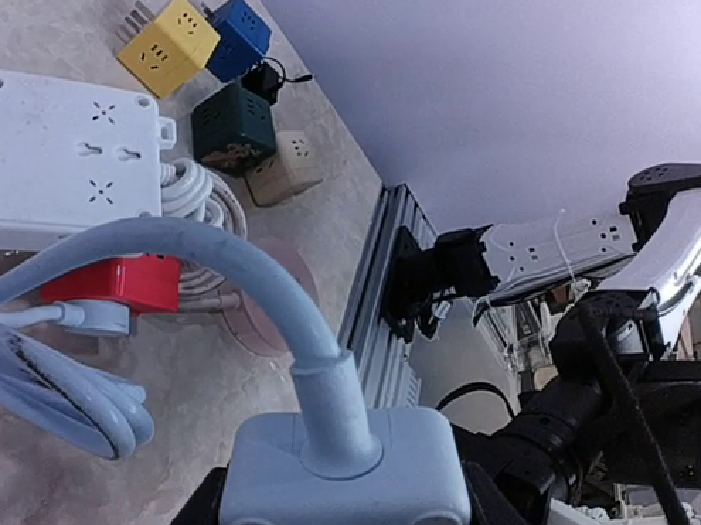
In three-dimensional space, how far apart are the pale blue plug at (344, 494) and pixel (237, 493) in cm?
1.7 cm
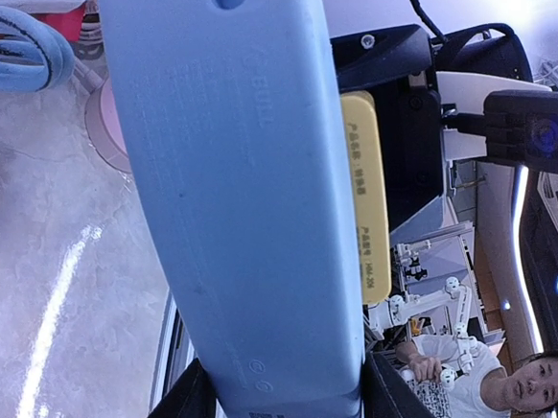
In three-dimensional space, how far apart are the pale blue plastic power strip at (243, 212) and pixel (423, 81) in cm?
13.7 cm
